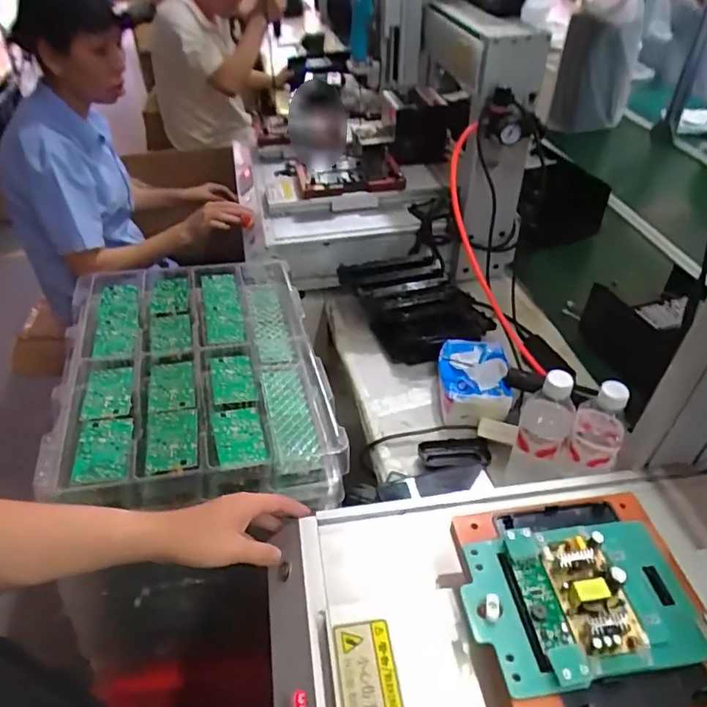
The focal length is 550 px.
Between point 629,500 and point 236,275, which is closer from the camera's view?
point 629,500

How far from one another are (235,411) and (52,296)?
89.0cm

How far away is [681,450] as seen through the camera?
0.66 meters

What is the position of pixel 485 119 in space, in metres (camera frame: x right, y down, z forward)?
(0.220, -0.389, 0.919)

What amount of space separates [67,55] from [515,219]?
93.2cm

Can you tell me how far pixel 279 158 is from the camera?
1353mm

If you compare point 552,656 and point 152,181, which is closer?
point 552,656

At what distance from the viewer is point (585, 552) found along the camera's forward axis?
504 mm

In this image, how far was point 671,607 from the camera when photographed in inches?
19.40

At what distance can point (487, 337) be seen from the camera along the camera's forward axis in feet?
3.40

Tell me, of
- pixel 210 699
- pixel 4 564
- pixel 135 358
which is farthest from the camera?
pixel 210 699

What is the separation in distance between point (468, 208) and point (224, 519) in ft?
2.33

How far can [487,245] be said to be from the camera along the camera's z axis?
111.6 cm

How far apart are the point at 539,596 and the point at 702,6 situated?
1.65 meters

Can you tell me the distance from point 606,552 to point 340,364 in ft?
2.09

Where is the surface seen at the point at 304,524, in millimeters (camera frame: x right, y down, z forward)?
(-55, 194, 629)

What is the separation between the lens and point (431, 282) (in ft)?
3.41

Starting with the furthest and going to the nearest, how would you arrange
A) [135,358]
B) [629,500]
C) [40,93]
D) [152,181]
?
[152,181], [40,93], [135,358], [629,500]

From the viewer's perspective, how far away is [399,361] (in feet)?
3.47

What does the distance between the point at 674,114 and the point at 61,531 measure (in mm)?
1979

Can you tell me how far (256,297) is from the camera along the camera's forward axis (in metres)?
1.02

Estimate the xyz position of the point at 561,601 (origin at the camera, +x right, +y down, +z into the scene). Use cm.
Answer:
(18.7, 22.3, 49.5)

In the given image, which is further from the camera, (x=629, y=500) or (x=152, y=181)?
(x=152, y=181)
